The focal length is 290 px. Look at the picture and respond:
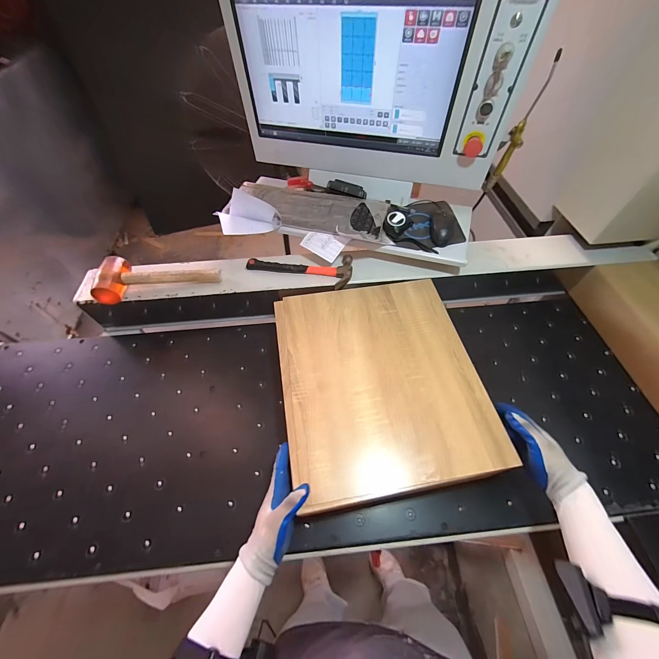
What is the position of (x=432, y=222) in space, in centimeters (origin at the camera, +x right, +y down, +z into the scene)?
(26.2, -27.0, 72.7)

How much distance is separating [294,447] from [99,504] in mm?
412

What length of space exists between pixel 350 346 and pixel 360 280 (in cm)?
20.8

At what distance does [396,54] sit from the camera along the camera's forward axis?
0.584 meters

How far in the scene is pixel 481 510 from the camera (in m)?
0.553

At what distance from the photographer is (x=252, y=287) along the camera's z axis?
0.750 meters

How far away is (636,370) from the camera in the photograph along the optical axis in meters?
0.694

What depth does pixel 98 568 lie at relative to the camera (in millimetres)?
510

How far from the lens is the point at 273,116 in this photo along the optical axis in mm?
752

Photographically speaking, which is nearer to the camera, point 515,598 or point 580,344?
point 580,344

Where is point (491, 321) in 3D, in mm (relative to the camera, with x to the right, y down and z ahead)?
(446, -22, 793)

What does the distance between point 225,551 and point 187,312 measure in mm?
604

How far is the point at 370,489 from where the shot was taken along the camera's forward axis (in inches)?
19.16

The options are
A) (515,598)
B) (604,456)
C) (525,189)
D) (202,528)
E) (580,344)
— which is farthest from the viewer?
(515,598)

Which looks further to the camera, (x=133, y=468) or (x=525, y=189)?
(x=525, y=189)

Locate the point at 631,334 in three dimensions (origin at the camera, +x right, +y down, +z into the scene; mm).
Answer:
(723, 13, 688)

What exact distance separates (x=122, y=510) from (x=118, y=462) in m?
0.098

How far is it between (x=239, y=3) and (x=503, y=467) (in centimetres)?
103.8

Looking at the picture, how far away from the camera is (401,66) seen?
1.958ft

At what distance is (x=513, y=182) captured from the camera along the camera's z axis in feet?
3.056

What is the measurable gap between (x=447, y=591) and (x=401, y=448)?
1.177 m

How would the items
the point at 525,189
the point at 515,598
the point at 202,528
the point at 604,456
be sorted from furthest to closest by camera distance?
the point at 515,598 → the point at 525,189 → the point at 604,456 → the point at 202,528

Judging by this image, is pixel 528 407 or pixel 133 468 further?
pixel 528 407
